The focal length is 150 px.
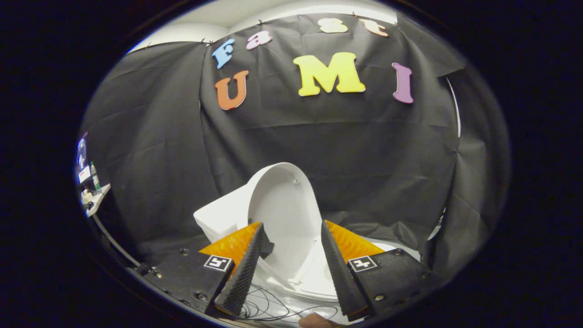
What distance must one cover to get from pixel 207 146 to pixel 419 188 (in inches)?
69.04

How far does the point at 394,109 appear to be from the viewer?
2.174ft

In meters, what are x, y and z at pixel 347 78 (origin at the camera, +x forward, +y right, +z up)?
(0.675, 0.305, 0.595)

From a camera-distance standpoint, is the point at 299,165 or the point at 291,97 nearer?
the point at 291,97

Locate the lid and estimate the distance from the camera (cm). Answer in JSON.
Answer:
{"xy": [285, 214], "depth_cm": 42.8}

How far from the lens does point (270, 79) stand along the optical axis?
0.841m

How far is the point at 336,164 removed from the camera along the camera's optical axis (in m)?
0.929

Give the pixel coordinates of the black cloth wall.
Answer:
[150,150]

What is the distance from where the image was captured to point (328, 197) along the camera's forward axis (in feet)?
3.445

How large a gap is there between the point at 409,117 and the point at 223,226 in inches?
40.69

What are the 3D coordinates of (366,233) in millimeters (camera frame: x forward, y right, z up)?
(968, 579, -633)

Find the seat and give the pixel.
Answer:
(314,278)

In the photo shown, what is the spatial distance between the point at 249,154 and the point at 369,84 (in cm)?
101.3

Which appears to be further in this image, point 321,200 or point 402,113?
point 321,200

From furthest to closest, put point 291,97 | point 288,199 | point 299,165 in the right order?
1. point 299,165
2. point 291,97
3. point 288,199

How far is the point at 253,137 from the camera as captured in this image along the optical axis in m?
1.036

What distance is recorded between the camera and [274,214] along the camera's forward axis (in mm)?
380

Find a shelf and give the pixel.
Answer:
[93,200]

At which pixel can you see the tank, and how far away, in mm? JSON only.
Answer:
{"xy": [220, 218], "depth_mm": 245}

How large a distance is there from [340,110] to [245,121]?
676 millimetres

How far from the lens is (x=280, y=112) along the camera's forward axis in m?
0.908

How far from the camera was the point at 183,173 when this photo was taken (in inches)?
39.88
